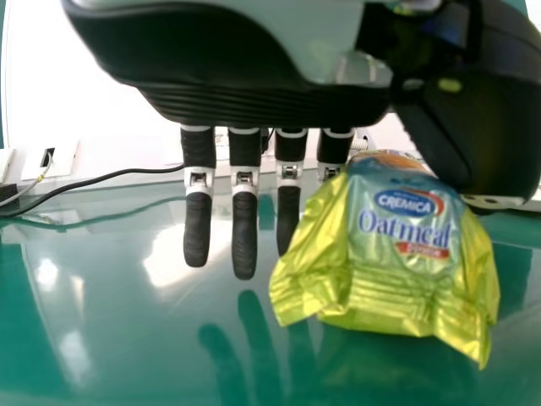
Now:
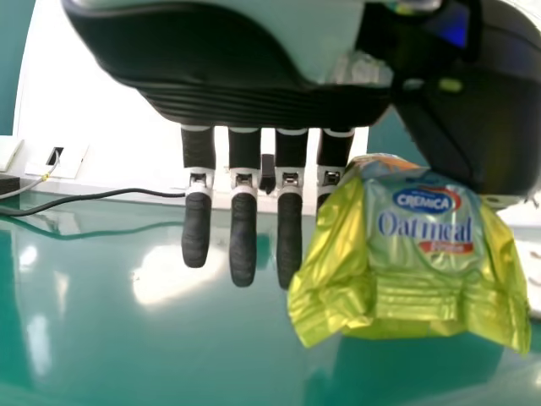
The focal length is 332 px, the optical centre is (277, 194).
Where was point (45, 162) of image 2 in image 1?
[39, 165]
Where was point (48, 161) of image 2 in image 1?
[42, 164]
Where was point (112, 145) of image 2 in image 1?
[102, 134]
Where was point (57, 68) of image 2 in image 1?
[34, 70]
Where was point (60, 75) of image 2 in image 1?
[38, 77]
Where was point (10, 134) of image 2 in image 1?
[2, 146]
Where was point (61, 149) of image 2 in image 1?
[52, 149]
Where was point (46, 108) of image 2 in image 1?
[31, 112]
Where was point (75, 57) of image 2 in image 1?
[50, 56]
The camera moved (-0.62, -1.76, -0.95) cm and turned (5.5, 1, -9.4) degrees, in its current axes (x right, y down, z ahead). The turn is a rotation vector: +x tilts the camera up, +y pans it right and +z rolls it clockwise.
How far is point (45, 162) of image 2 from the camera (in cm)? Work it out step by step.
In image 1: (39, 165)
Lens distortion: too large to triangulate
Depth ≈ 52.4 cm
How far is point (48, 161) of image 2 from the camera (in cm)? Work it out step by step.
In image 1: (42, 164)
Lens distortion: too large to triangulate
Depth ≈ 52.7 cm
